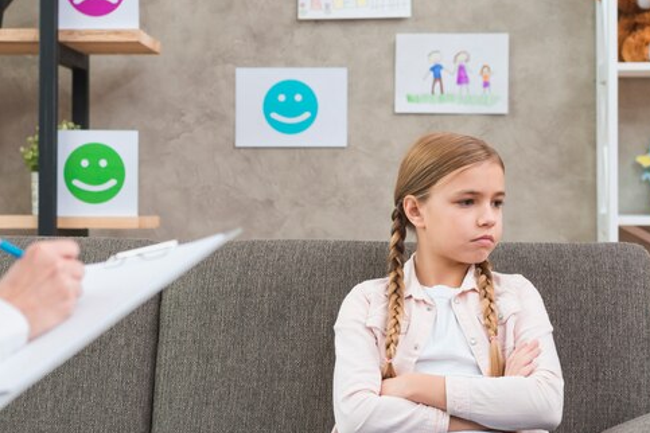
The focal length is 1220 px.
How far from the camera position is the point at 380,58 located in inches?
135

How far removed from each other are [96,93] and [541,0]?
1.28 metres

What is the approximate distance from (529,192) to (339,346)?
1.62 meters

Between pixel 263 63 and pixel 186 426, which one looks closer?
pixel 186 426

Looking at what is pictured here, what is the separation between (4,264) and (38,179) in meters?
0.96

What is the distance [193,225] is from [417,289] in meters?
1.56

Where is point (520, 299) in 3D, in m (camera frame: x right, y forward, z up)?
(0.31, 1.98, -0.13)

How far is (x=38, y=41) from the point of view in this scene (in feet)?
10.2

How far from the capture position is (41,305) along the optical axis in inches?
41.8

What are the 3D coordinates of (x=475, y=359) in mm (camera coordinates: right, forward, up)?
(234, 1948, -223)

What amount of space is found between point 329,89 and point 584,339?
1.55m

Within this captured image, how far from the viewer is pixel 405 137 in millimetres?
3432

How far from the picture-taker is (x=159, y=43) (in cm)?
340

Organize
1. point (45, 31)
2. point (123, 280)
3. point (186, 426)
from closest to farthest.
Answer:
point (123, 280) → point (186, 426) → point (45, 31)

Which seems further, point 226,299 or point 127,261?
point 226,299

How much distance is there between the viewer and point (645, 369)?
2035mm

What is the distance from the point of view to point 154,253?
4.45 ft

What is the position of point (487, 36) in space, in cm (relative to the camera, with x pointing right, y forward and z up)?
(45, 340, 50)

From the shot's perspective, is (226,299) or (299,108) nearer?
(226,299)

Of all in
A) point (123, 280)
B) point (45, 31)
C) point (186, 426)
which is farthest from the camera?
point (45, 31)

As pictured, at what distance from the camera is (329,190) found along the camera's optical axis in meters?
3.45

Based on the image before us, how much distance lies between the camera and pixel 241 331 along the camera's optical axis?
2.09 meters

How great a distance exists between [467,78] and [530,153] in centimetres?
27
